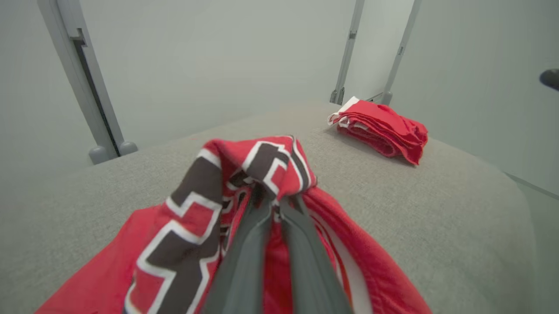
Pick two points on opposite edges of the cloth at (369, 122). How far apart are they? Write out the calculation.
Physical size ≈ 14.2 cm
Endpoints: (341, 108), (423, 150)
Size in pixels = √((423 - 341)² + (150 - 108)²) = 92 px
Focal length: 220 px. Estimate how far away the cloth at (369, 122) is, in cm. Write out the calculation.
Distance = focal length × physical size / size in pixels = 220 × 14.2 / 92 = 34.0 cm
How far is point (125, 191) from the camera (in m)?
0.220
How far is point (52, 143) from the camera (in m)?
0.471
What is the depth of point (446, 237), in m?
0.230
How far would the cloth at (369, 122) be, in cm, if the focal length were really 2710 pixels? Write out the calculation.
Distance = focal length × physical size / size in pixels = 2710 × 14.2 / 92 = 418.3 cm
